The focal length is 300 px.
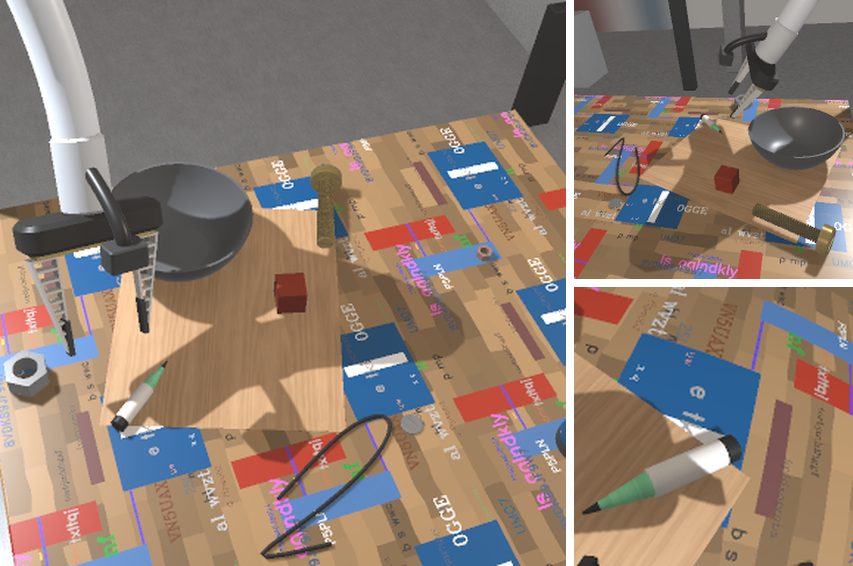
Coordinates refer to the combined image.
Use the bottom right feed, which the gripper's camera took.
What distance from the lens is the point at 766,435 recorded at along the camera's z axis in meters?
0.182

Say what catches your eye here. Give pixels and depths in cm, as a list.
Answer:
- marker (674, 472): 14.1 cm

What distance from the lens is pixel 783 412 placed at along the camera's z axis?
0.635 feet

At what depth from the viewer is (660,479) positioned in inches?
5.43

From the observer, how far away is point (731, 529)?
5.99 inches

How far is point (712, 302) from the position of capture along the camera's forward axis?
8.69 inches

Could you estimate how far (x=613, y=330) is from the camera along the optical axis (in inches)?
7.34
